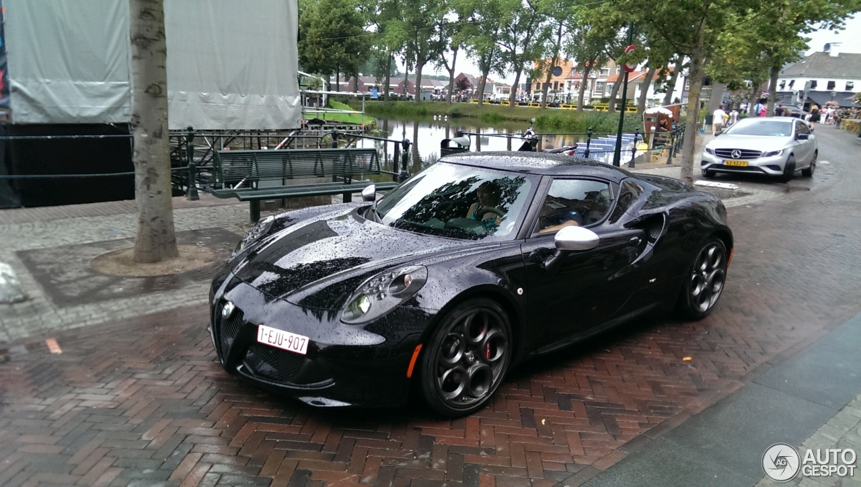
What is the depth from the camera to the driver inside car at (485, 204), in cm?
404.7
